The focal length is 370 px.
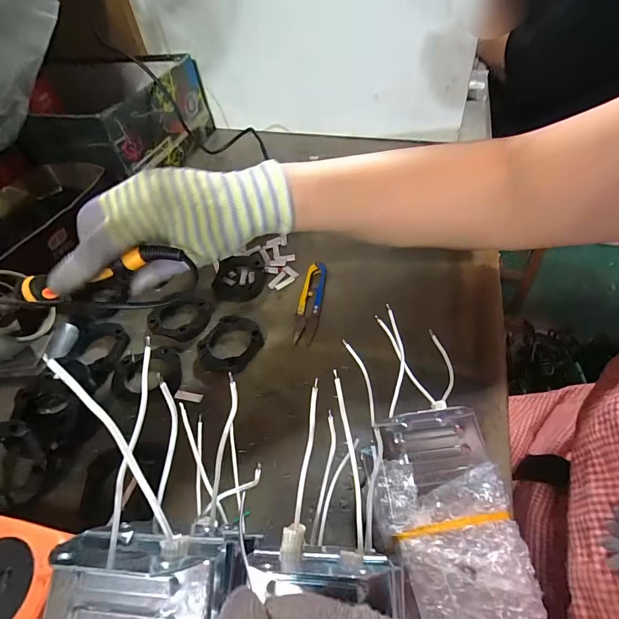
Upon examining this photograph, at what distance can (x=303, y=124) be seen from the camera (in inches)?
22.84

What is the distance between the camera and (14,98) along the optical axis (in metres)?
0.431

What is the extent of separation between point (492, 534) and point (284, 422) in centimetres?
15.3

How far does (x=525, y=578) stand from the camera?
170mm

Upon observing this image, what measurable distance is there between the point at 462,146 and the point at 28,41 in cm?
46.3

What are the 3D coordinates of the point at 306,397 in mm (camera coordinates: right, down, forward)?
(-3, 71, 296)

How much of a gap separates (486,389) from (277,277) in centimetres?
22.4

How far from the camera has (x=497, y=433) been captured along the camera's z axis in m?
0.261

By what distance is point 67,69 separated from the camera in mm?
591

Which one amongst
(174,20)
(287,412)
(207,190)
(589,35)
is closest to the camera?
(207,190)

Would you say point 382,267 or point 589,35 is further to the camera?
point 589,35

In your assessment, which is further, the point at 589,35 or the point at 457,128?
the point at 589,35

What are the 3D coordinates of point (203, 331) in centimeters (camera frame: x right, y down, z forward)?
(-10.2, 2.1, 35.5)

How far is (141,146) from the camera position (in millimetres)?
491

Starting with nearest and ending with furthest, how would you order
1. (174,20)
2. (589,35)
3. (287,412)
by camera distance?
(287,412), (174,20), (589,35)

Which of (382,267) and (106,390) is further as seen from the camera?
(382,267)

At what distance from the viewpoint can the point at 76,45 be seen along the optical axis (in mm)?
559

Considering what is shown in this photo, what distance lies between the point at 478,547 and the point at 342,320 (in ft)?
0.680

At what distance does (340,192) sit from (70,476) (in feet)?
0.960

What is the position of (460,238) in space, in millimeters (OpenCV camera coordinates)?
(131, -61, 322)

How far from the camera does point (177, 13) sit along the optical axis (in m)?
0.515

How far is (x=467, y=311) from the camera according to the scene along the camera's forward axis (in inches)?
13.14

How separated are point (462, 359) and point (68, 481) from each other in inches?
12.37
